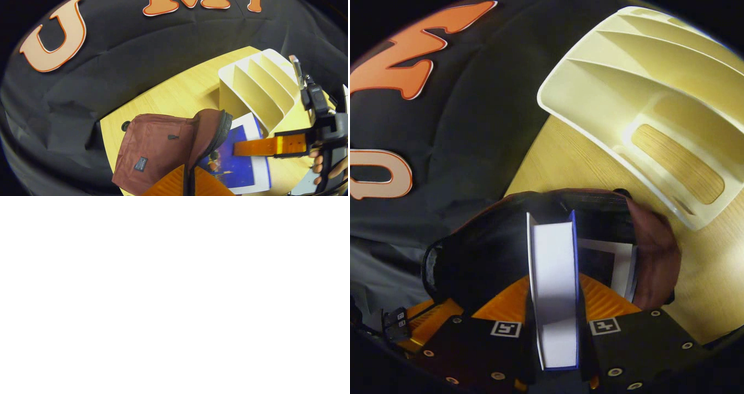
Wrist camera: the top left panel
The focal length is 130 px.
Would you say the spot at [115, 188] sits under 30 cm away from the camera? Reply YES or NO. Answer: NO
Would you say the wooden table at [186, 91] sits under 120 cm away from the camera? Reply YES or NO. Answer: YES
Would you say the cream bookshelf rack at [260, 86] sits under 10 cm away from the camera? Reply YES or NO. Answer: NO
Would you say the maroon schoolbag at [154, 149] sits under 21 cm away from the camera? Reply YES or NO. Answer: NO
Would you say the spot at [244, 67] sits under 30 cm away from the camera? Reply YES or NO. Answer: NO
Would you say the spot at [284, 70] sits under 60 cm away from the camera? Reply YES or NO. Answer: YES
